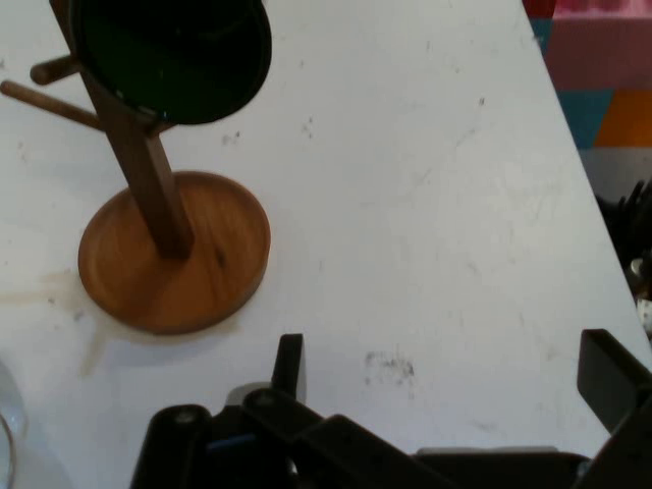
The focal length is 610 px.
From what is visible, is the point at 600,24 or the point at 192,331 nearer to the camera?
the point at 192,331

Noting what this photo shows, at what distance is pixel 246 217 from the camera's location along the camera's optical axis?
49.8 cm

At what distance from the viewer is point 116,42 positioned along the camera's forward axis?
0.307m

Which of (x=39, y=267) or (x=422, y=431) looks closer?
(x=422, y=431)

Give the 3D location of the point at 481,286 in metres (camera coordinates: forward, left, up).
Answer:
(0.463, -0.116, -0.032)

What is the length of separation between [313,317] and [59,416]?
18.6 cm

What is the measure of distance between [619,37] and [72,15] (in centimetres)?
106.0

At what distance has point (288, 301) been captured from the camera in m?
0.466

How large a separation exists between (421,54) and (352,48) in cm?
7.1

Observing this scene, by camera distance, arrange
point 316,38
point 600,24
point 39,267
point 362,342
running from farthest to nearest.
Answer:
point 600,24 → point 316,38 → point 39,267 → point 362,342

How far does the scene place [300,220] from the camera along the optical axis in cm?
51.2

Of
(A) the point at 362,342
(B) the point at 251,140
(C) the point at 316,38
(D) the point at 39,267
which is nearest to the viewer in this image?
(A) the point at 362,342

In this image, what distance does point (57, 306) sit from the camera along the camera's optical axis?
0.477 metres

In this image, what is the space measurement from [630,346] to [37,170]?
1.682ft

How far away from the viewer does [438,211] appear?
50.9 cm

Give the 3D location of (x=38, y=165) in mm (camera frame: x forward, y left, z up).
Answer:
(572, 265, 72)

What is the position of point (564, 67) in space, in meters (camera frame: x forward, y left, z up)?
(1.155, -0.443, 0.328)

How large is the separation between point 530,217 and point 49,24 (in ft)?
1.879

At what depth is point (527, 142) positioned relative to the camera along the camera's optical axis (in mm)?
549

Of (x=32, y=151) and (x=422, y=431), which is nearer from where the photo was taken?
(x=422, y=431)

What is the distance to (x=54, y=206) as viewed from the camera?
1.773 ft

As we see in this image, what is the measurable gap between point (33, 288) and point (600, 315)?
1.405 feet

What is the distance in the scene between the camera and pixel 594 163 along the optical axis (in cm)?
130.0
